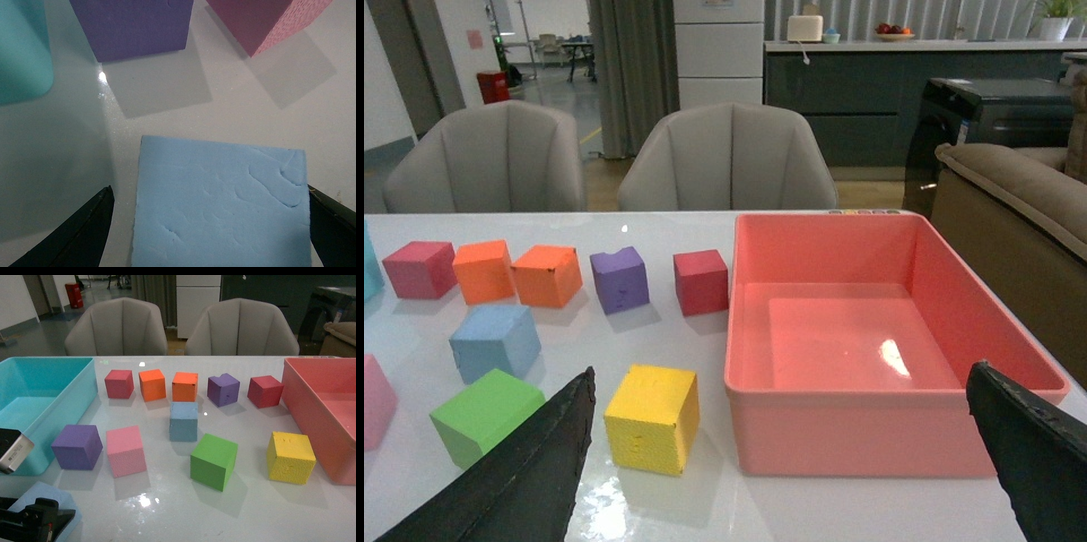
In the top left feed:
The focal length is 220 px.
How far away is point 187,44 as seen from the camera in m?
0.160

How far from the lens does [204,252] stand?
6.9cm

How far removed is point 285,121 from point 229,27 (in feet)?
0.257

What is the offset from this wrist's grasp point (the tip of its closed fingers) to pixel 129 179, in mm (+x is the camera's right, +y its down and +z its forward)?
(-38, 4, 33)

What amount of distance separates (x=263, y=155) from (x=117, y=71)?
112 mm

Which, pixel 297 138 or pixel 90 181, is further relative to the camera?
pixel 297 138

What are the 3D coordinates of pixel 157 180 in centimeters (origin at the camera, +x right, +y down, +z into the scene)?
(-0.7, 1.5, 7.4)

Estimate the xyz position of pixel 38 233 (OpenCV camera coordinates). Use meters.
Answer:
(-0.078, 0.054, 0.122)

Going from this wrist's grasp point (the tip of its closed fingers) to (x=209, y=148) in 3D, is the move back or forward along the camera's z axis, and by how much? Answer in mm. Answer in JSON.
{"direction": "back", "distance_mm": 24}

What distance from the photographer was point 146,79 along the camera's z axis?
15.1cm

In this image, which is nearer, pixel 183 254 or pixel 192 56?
pixel 183 254

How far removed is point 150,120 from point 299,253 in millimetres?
105

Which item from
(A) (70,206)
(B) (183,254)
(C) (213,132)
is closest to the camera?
(B) (183,254)

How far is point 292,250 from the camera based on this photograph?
0.071 metres

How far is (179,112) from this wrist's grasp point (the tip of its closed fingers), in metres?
0.060

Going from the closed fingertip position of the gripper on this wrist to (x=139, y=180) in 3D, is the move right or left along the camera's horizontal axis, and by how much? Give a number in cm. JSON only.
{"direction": "left", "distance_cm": 2.2}

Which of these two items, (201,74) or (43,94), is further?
(201,74)

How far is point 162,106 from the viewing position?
147 mm

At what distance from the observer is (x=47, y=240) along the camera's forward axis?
6.8 centimetres

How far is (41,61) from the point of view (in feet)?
0.384

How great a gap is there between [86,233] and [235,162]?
57mm

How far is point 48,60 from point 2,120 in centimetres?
4.8

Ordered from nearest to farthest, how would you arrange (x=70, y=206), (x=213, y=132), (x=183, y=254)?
(x=183, y=254)
(x=70, y=206)
(x=213, y=132)

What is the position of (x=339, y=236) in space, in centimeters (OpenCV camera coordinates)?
(5.6, 3.5, 7.7)

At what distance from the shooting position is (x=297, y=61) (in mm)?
167

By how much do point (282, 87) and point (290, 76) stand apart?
0.038ft

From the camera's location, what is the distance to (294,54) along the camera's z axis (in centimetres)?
16.9
